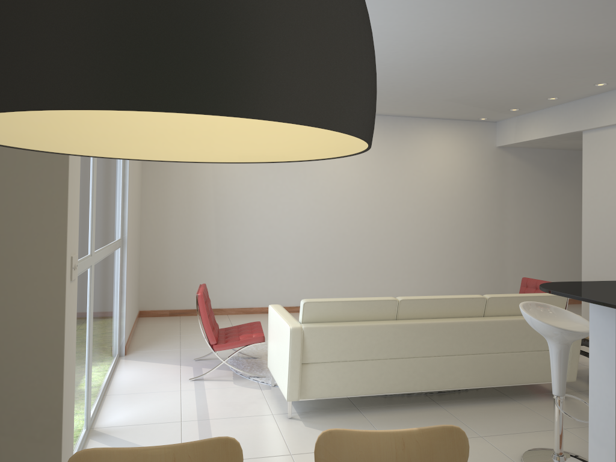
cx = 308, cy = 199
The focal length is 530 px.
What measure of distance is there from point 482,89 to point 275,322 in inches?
166

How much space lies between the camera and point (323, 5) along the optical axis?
1.98ft

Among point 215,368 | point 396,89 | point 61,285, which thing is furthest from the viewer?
point 396,89

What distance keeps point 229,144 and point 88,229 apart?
2.93 m

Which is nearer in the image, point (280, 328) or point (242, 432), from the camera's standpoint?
point (242, 432)

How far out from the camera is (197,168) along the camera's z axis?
803 centimetres

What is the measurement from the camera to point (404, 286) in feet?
28.8

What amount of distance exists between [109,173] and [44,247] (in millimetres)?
2679

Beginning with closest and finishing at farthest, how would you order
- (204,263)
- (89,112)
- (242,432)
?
1. (89,112)
2. (242,432)
3. (204,263)

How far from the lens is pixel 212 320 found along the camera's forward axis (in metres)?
5.14

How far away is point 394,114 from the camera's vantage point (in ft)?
28.6

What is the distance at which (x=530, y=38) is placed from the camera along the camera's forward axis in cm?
483

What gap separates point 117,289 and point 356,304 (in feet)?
8.86

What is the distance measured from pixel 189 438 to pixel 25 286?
208cm

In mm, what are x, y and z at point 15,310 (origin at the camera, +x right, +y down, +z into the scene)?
(-1174, 444, 2141)

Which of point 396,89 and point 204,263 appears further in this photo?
point 204,263

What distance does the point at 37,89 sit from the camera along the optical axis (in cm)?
52

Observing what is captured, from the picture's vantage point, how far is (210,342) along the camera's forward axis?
5.01 m

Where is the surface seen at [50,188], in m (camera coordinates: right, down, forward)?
(-1.05, -0.04, 2.18)

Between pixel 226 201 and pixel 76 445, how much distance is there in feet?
16.4

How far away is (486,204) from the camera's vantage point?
9175 millimetres

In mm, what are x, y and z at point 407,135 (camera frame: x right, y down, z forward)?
(1654, -1061, 8846)

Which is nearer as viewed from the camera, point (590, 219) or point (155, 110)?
point (155, 110)
